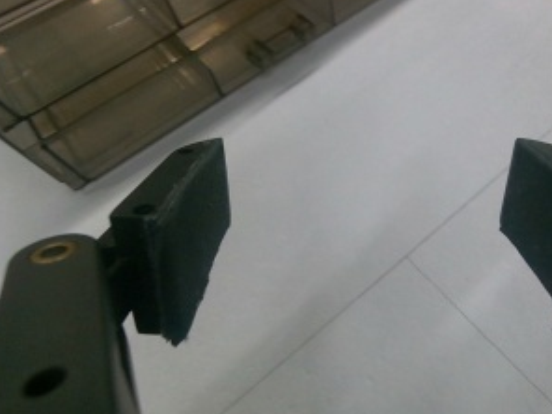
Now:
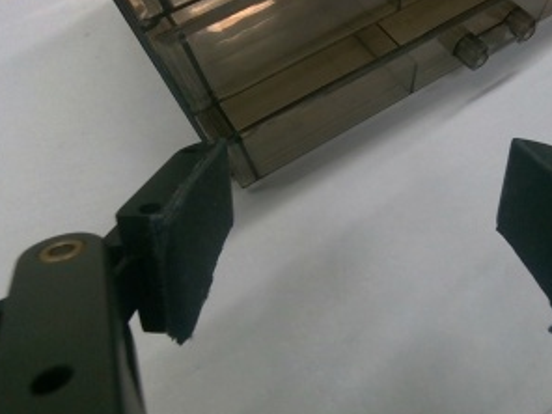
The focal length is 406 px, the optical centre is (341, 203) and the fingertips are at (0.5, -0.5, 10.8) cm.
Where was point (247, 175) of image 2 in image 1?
[74, 179]
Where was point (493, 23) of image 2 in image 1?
[279, 29]
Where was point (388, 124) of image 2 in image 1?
[206, 124]
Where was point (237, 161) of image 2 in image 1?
[55, 167]
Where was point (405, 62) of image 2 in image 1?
[202, 71]
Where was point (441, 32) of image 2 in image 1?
[229, 39]
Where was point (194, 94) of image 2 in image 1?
out of view
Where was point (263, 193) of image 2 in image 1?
[96, 193]
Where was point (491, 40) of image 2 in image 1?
[277, 44]
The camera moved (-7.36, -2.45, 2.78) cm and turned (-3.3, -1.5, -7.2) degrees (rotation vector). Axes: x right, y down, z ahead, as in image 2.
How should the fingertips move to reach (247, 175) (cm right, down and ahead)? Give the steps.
Match in image 1: (74, 179)
Lens distortion: small
Without the rotation = (74, 179) rotated by (3.3, 1.5, 7.2) degrees = (94, 124)
Disparity in x = 94 - 247 = -153 px
Pixels from centre = 94 - 341 = -247 px
Depth = (focal length × move right - pixels from centre × move ahead) / disparity = (406 × (-7.36) - (-247) × 2.78) / (-153) = (-2988.16 - (-686.66)) / (-153) = -2301.5 / (-153) = 15.0 cm
Right of the camera = (x - centre x) × depth / focal length = (247 - 341) × 15.0 / 406 = -3.5 cm
Down from the camera = (y - centre y) × depth / focal length = (175 - 203) × 15.0 / 406 = -1.0 cm
From the fingertips = (right, down, depth) - fingertips = (-3.5, -1.0, 15.0) - (0.5, -0.5, 10.8) = (-4.0, -0.5, 4.2) cm
Between the fingers? no
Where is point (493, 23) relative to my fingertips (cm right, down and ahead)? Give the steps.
Match in image 1: (279, 29)
Lens distortion: small
Without the rotation = (279, 29) rotated by (3.3, 1.5, 7.2) degrees = (313, -5)
Disparity in x = 313 - 493 = -180 px
Pixels from centre = 313 - 341 = -28 px
Depth = (focal length × move right - pixels from centre × move ahead) / disparity = (406 × (-7.36) - (-28) × 2.78) / (-180) = (-2988.16 - (-77.84)) / (-180) = -2910.32 / (-180) = 16.2 cm
Right of the camera = (x - centre x) × depth / focal length = (493 - 341) × 16.2 / 406 = 6.1 cm
Down from the camera = (y - centre y) × depth / focal length = (23 - 203) × 16.2 / 406 = -7.2 cm
From the fingertips = (right, down, depth) - fingertips = (6.1, -7.2, 16.2) - (0.5, -0.5, 10.8) = (5.6, -6.7, 5.4) cm
Between the fingers? no
